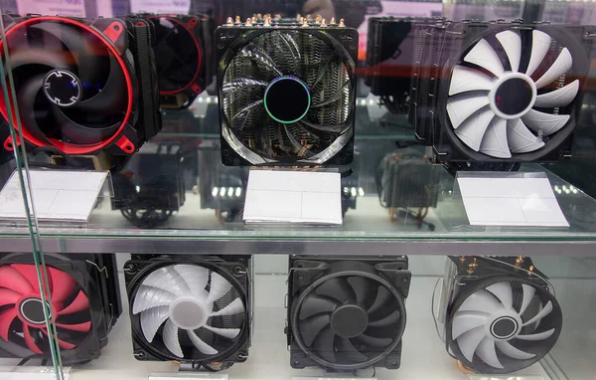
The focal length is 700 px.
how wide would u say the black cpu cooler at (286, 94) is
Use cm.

12.3 cm or so.

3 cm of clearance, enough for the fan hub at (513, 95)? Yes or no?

no

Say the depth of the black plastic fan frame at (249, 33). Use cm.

Roughly 60.1 cm from the viewpoint.

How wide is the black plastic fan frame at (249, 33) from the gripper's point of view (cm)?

Just about 13.7 cm.

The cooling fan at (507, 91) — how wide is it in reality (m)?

The cooling fan at (507, 91): about 0.127 m.

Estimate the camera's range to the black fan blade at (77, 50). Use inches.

About 23.4 in.

